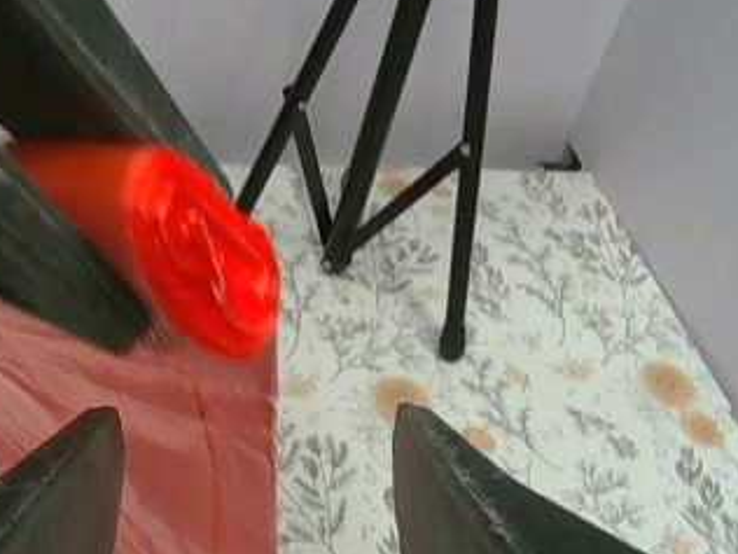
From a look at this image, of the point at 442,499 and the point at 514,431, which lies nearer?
the point at 442,499

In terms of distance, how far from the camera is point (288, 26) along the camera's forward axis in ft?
2.381

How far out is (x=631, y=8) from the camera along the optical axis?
2.603 feet

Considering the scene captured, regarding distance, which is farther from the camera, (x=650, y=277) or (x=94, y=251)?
(x=650, y=277)

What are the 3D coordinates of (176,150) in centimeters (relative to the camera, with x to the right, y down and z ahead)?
(-2.5, -1.6, 11.8)

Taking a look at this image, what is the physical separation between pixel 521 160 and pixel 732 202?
0.245 meters

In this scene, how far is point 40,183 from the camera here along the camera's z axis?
115mm

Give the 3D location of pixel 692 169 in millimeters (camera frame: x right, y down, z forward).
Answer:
(241, -80, 724)

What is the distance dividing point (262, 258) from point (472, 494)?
0.135 feet

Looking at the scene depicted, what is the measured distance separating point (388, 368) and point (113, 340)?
509 mm

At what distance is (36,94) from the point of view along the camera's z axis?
4.53 inches

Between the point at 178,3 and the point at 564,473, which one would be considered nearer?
the point at 564,473

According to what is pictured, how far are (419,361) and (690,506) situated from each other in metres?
0.193

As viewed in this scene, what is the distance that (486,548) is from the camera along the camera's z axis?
0.295 ft

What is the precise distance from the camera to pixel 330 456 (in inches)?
22.03

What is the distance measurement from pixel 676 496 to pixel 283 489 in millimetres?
254

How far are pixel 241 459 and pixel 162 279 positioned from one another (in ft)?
0.135

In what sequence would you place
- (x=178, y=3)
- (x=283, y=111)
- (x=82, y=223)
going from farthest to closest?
1. (x=178, y=3)
2. (x=283, y=111)
3. (x=82, y=223)

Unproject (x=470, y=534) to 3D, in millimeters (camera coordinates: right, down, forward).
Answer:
(10, 26, 95)

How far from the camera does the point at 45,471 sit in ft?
0.354

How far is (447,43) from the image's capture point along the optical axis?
2.548ft

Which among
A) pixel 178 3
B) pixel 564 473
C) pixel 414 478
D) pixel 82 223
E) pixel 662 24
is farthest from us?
pixel 662 24

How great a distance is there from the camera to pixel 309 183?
2.027 ft
